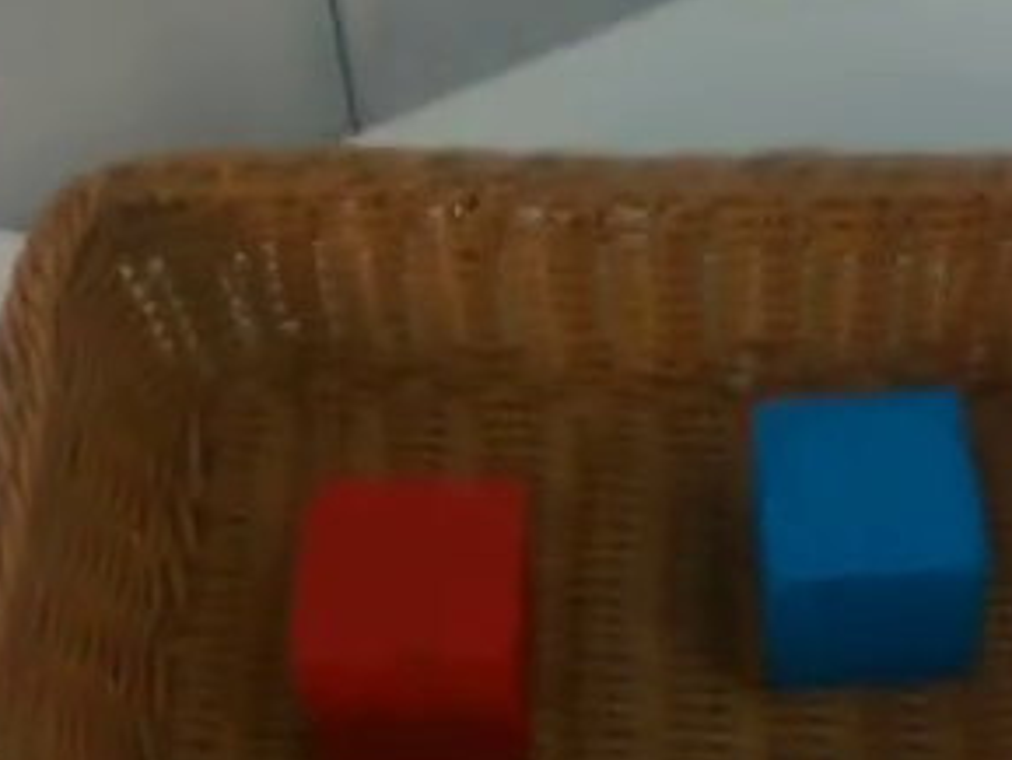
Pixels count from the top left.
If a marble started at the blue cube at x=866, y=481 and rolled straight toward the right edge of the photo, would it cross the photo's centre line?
No.
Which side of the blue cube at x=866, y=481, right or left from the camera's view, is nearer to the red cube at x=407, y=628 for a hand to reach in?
Left.
